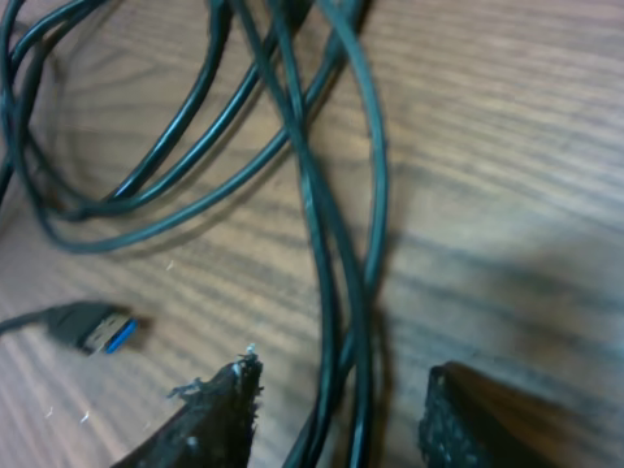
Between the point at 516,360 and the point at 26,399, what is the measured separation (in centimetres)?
17.5

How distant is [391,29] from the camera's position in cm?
13.0

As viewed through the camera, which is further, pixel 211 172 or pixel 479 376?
pixel 211 172

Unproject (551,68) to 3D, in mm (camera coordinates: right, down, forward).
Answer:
(62, -43, 103)

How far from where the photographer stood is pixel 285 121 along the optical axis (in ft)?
0.432

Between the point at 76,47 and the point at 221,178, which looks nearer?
the point at 221,178

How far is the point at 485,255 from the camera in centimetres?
9.9

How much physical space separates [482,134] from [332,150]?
0.044 meters

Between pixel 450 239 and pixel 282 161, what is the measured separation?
0.060 meters

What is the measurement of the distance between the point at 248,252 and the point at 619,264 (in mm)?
99

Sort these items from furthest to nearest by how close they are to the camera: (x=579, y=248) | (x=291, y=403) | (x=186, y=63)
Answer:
(x=186, y=63) > (x=291, y=403) > (x=579, y=248)

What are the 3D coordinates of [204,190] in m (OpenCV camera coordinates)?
(-0.037, -0.015, 0.151)

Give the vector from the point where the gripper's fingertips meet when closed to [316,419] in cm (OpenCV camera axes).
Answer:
(-0.6, 1.2, 1.2)

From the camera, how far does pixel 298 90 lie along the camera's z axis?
0.440 ft

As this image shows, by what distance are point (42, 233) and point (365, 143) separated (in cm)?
15.2

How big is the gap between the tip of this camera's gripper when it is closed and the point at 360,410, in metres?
0.012

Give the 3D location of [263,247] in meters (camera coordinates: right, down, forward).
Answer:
(-0.015, 0.004, 0.132)

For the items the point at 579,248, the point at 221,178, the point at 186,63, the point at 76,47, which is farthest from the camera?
the point at 76,47

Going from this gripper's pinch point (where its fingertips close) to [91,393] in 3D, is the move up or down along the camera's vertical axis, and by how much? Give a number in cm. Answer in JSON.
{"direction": "down", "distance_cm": 2.1}

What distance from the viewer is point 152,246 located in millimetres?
156

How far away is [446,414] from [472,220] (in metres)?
0.049

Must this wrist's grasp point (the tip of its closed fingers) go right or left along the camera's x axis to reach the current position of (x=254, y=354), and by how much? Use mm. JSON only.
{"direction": "left", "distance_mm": 24}

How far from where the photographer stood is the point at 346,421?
0.106m

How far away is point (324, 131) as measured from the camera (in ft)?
0.435

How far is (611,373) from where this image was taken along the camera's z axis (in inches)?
3.20

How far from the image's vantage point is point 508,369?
91mm

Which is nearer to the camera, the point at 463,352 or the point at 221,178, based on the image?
the point at 463,352
